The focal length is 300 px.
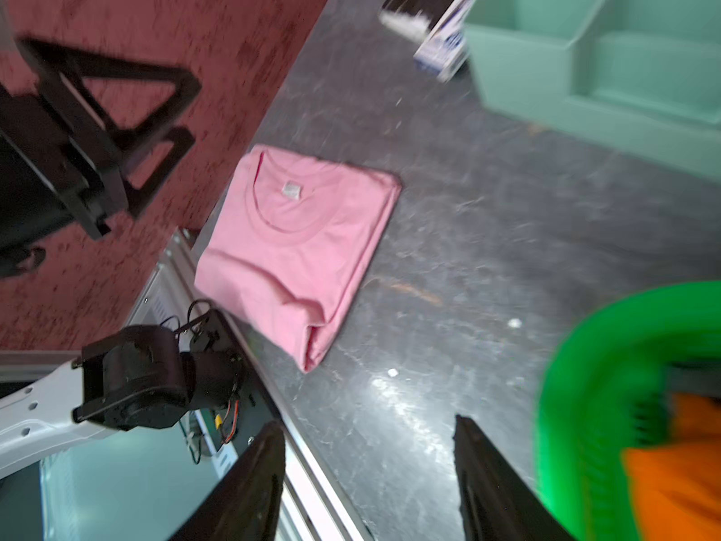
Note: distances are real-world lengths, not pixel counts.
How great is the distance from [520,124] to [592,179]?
0.254 ft

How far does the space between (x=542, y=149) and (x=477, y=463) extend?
262 mm

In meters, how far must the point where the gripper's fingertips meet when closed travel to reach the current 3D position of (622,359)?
0.14

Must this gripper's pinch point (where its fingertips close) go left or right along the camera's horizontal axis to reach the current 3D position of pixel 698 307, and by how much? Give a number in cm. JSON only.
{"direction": "right", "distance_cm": 14.0}

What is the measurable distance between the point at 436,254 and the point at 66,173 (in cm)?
25.7

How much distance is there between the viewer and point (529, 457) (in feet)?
0.72

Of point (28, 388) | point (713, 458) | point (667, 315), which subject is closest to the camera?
point (667, 315)

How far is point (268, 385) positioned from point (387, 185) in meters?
0.26

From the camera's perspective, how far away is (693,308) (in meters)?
0.13

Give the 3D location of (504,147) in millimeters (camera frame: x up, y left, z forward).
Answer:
(105, -132, 274)

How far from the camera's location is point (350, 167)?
35.5cm

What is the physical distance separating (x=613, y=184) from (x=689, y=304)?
133mm

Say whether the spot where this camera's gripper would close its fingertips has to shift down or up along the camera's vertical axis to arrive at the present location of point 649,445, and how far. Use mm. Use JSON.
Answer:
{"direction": "down", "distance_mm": 44}

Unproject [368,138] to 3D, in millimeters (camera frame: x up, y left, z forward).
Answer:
(148, -10, 363)

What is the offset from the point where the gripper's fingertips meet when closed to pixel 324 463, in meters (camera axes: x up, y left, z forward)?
(-0.129, 0.037, 0.209)

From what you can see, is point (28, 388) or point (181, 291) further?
point (181, 291)

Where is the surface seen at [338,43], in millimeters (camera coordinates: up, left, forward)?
(304, 32, 431)

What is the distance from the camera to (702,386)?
5.94 inches

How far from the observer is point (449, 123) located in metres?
0.31

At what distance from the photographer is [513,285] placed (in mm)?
247

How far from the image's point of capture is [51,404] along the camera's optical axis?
0.28 m

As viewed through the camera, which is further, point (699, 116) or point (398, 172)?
point (398, 172)

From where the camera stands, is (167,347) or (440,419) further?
(167,347)

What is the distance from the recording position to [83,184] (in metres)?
0.15

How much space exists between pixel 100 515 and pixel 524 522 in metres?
0.70

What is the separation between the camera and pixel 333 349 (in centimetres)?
32.7

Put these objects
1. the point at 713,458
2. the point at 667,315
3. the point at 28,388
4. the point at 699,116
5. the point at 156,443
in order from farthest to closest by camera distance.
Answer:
the point at 156,443, the point at 28,388, the point at 699,116, the point at 713,458, the point at 667,315
